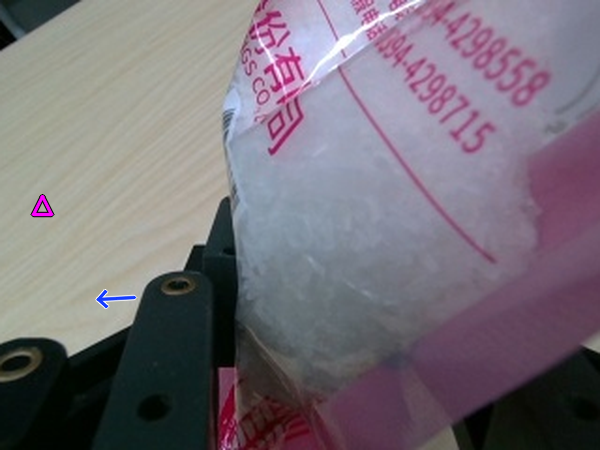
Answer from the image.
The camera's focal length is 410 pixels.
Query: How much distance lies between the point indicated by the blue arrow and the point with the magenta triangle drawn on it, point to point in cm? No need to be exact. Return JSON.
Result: {"result_cm": 9}
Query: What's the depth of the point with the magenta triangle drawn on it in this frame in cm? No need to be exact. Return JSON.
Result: {"result_cm": 24}
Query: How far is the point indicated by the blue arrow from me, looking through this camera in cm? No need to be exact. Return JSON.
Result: {"result_cm": 19}
